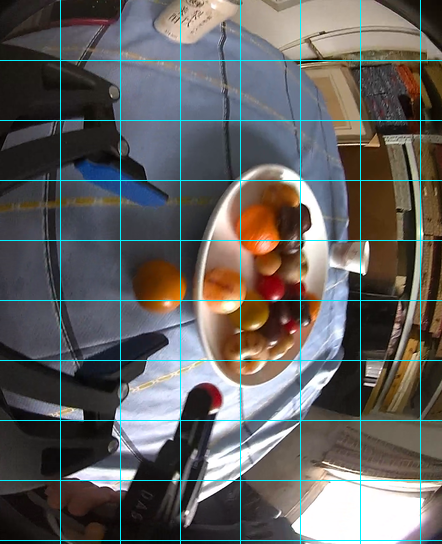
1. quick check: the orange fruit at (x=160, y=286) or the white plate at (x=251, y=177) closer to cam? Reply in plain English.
From the camera's viewpoint, the closer of the orange fruit at (x=160, y=286) and the white plate at (x=251, y=177) is the orange fruit.
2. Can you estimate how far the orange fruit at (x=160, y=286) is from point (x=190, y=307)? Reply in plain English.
distance from point (x=190, y=307) to the orange fruit at (x=160, y=286) is roughly 2.4 in
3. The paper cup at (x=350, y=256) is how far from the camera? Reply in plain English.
Relative to the camera, the paper cup at (x=350, y=256) sits at a depth of 14.7 in.
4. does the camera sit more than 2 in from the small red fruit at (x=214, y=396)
Yes.
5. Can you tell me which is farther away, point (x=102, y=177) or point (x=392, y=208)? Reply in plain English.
Of point (x=102, y=177) and point (x=392, y=208), the one sitting further away is point (x=392, y=208).
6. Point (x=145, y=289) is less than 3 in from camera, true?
No.
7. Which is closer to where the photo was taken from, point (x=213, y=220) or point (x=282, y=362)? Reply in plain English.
Of point (x=213, y=220) and point (x=282, y=362), the shallower in depth is point (x=213, y=220).
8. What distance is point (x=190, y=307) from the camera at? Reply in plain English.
The depth of point (x=190, y=307) is 7.4 in.
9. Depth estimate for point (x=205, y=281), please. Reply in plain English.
Point (x=205, y=281) sits 6.5 in from the camera.
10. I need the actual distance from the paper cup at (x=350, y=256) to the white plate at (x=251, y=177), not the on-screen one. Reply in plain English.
Measured in 3D, the distance from the paper cup at (x=350, y=256) to the white plate at (x=251, y=177) is 12.6 in.
